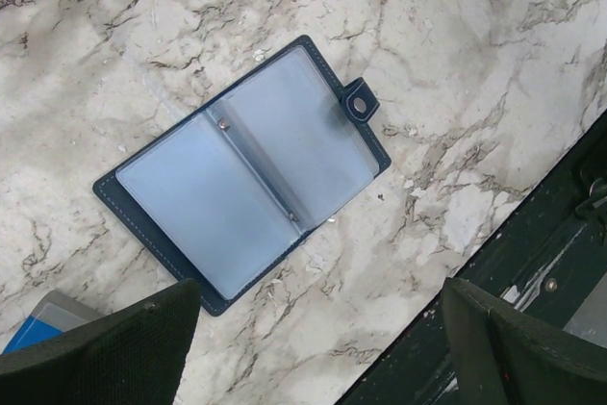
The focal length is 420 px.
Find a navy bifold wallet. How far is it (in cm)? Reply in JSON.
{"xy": [230, 188], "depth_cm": 24.9}
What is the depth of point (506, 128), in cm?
34.1
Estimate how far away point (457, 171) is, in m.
0.326
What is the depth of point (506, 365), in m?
0.095
